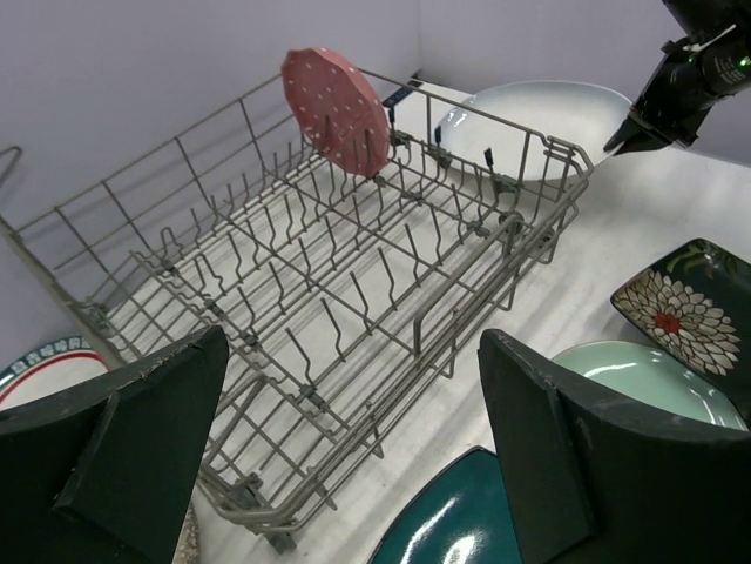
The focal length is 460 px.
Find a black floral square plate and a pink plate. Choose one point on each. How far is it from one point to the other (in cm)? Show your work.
Black floral square plate: at (689, 300), depth ~ 51.7 cm
Pink plate: at (335, 105), depth ~ 61.8 cm
Difference across the image ~ 48.4 cm
Depth difference = 61.8 - 51.7 = 10.1 cm
Distance = sqrt(difference across the image**2 + depth difference**2) = sqrt(48.4**2 + 10.1**2) = 49.4 cm
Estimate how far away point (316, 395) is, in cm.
50.0
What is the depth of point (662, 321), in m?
0.496
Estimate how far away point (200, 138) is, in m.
0.645
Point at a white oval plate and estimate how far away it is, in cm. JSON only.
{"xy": [582, 114], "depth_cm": 68.3}
